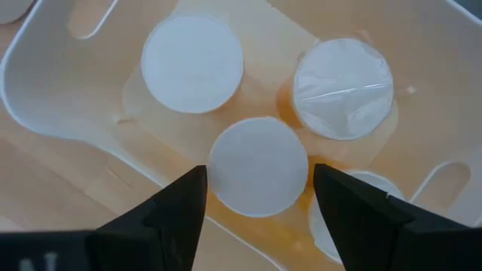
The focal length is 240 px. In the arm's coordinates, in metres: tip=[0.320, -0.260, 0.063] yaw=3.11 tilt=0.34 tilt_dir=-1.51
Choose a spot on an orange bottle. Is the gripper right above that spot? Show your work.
Orange bottle: at (258, 167)
Where the gripper would land: (262, 176)
Error right in the picture: about -0.002 m
Error up in the picture: about 0.005 m
Picture right, in the arm's axes = (cos(yaw), sin(yaw)) = (cos(3.11), sin(3.11)) = (-1.000, 0.032)
Picture up, in the arm's axes = (-sin(yaw), cos(yaw)) = (-0.032, -1.000)
Move = error right * picture right + error up * picture up = -0.002 * (-1.000, 0.032) + 0.005 * (-0.032, -1.000) = (0.002, -0.005) m
Target = tip + move = (0.320, -0.260) + (0.002, -0.005) = (0.322, -0.265) m
Length of the move = sqrt(0.002^2 + (-0.005)^2) = 0.005 m
Lined up (within 0.02 m)? 0.005 < 0.02, so yes
